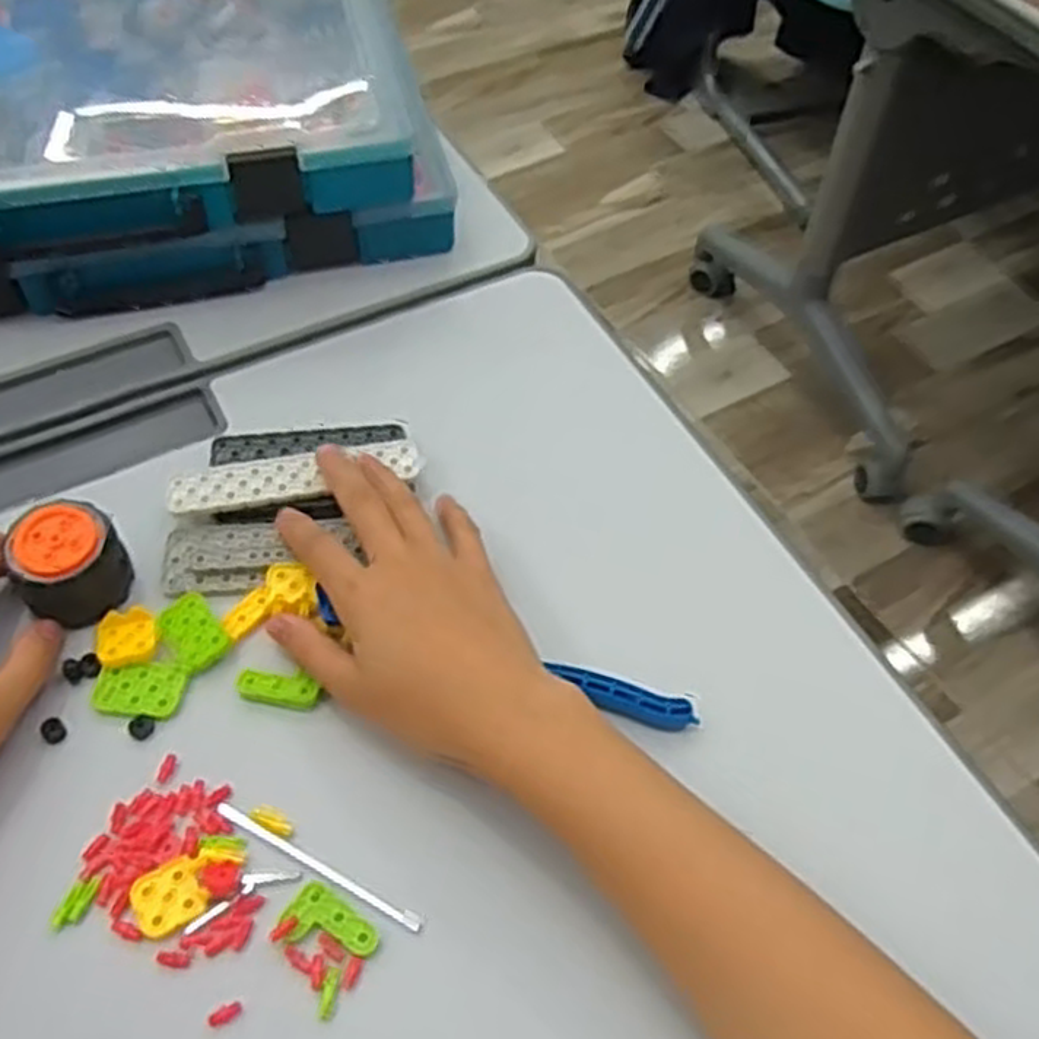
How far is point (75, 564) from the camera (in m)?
0.454
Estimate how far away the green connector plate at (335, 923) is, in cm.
40.0
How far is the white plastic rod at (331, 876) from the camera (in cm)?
41.1
